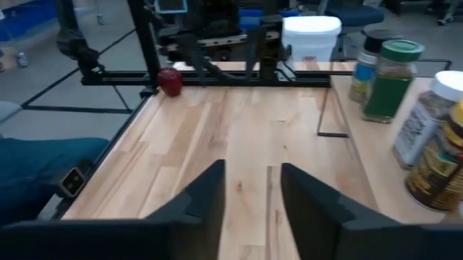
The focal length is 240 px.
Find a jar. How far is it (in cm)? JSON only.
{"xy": [401, 51], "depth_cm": 28.1}
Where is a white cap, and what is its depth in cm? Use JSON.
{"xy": [447, 84], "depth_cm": 21.8}
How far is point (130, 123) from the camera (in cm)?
63.1
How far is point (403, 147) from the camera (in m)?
0.275
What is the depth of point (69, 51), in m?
0.720
